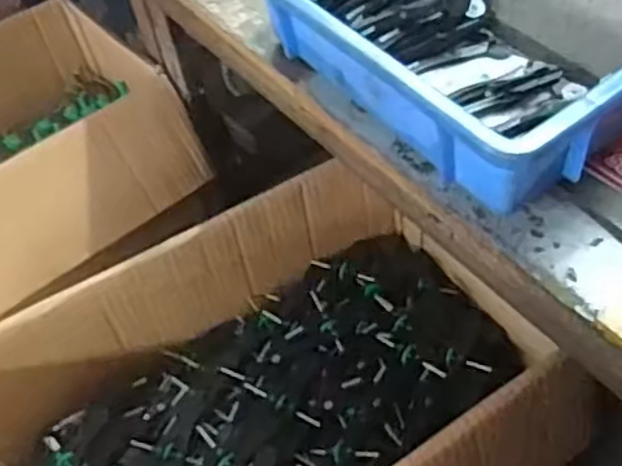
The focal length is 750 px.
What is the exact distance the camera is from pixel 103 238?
32.49 inches

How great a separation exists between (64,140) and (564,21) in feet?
1.715

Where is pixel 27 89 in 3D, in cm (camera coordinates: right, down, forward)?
(-38.3, -19.9, 103.0)

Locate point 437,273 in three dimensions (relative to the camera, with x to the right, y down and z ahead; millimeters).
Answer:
(129, 39, 757)

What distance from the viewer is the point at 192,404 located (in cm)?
68.1

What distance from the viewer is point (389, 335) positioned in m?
0.680

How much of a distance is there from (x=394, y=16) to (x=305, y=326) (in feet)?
0.992

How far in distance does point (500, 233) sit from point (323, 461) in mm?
265

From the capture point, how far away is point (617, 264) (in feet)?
1.431

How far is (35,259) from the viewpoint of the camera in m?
0.806

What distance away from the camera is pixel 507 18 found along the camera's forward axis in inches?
21.96

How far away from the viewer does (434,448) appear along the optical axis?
52.5cm

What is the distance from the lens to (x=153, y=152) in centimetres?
83.0

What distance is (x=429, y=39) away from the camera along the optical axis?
1.799ft

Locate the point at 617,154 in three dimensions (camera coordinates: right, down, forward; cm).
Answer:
(20.7, -5.3, 48.9)

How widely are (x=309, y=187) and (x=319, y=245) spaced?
0.297 feet
